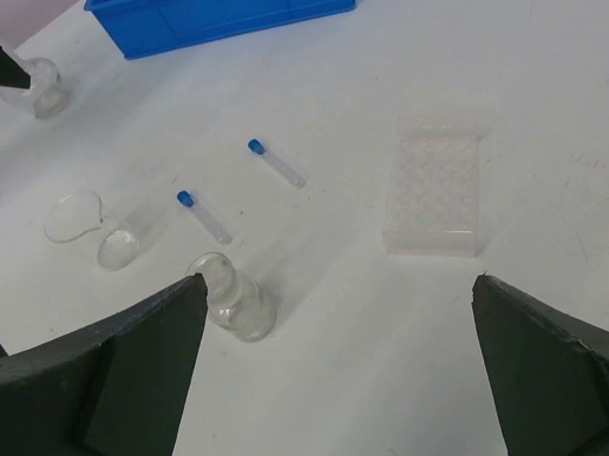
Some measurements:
1. Quick check: width of the plate located at column 436, row 186? Answer in a sentence.
The span of the plate located at column 436, row 186 from edge to edge is 8.0 cm.
2. What's the distance to the plate located at column 436, row 186 from the camera position? Answer in a sentence.
The plate located at column 436, row 186 is at a depth of 43.6 cm.
